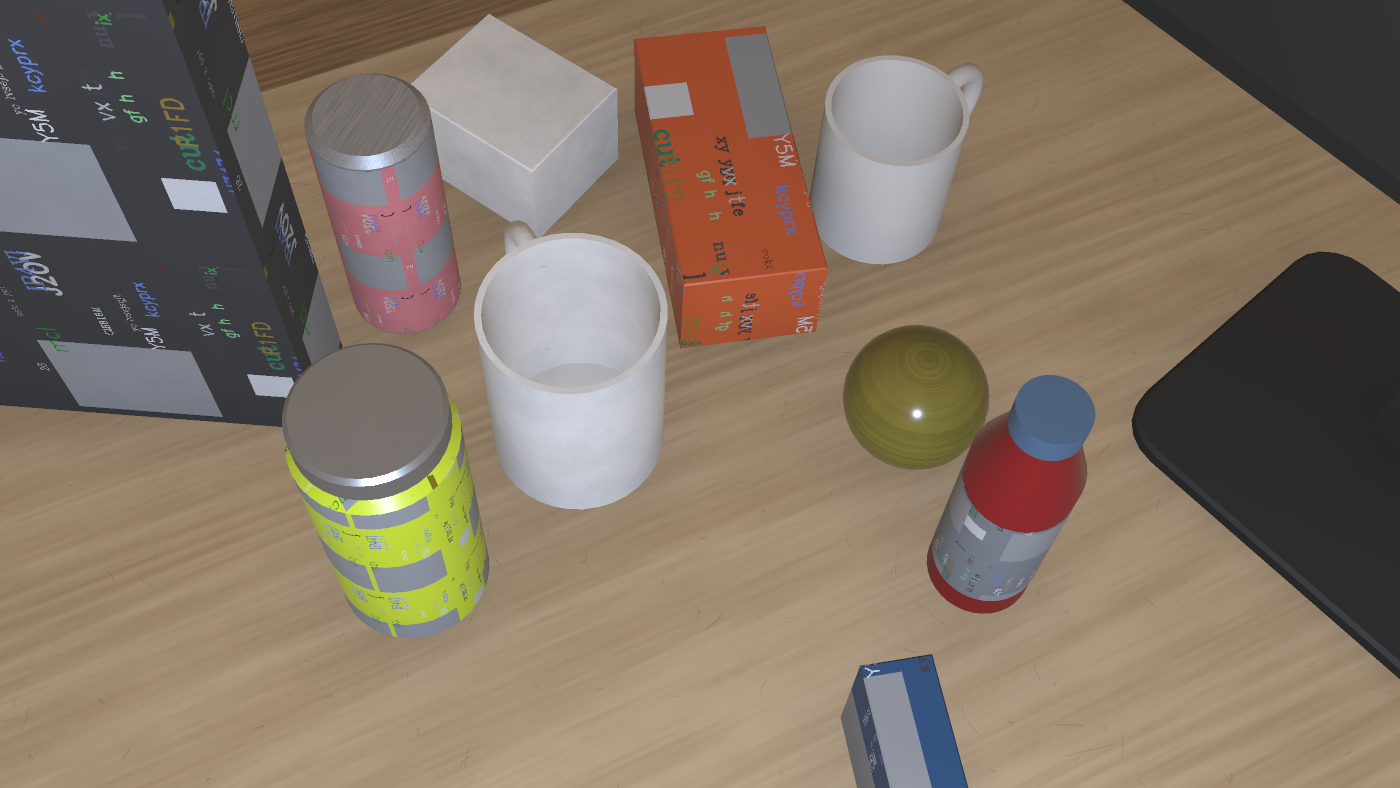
What depth does the camera see the jar at column 388, row 487 at (millimeters)? No need to be exact. Answer in JSON. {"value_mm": 526}
how far is the box at column 727, row 188 from the mug at column 573, row 340 in real life
[millimeters] No need to be exact. Answer in JSON. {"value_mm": 104}
what is distance of the point at column 515, row 419 to the camera
[millimeters] No need to be exact. Answer in JSON. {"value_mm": 624}
Find the depth of the bottle at column 1012, row 496. [millimeters] No need to be exact. Answer in JSON. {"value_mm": 573}
Which is nearer in depth, the box at column 727, row 188 or the point at column 152, row 267? Answer in JSON. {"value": "point at column 152, row 267"}
